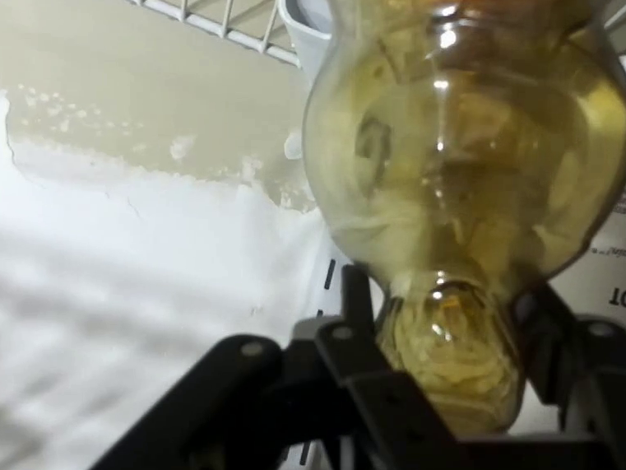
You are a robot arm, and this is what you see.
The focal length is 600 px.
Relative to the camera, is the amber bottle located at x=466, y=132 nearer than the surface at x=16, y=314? Yes.
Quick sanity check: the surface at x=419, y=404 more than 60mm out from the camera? Yes.
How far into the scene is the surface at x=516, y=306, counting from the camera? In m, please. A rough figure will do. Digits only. 0.15
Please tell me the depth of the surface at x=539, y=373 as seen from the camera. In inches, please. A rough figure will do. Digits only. 6
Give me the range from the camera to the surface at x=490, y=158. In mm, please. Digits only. 131
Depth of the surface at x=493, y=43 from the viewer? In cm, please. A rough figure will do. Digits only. 13
